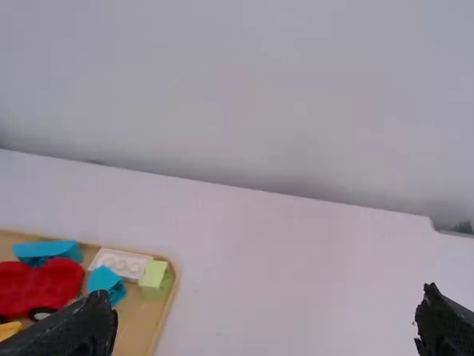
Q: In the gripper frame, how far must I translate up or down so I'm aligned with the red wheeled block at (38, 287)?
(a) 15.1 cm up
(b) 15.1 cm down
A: b
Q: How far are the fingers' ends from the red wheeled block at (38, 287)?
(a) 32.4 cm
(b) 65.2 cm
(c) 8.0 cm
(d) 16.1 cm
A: a
